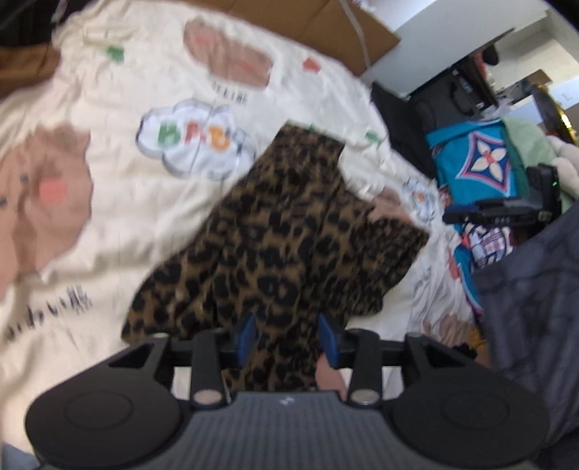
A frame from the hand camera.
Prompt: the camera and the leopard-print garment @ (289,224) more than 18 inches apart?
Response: no

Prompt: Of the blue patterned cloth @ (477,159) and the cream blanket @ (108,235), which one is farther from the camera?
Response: the blue patterned cloth

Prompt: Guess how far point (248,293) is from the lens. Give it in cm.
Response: 22.5 centimeters

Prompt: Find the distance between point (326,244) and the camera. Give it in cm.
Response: 24.9 centimeters

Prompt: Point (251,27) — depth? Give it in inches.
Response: 18.0 inches

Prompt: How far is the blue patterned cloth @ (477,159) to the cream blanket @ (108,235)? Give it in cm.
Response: 86.7 centimeters

